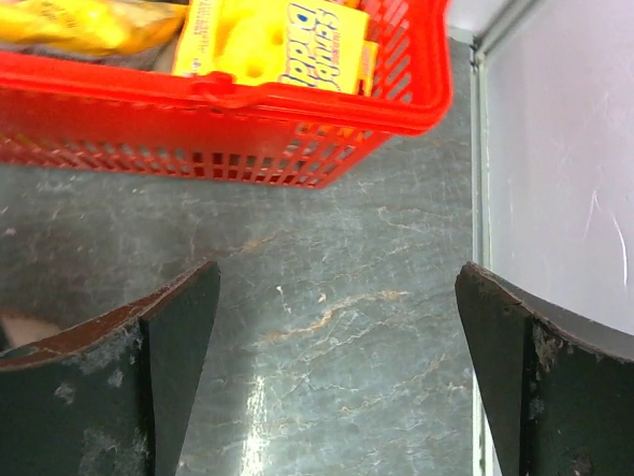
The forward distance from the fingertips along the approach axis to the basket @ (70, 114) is 6 in.
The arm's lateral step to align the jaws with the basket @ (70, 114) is 7 in to the left.
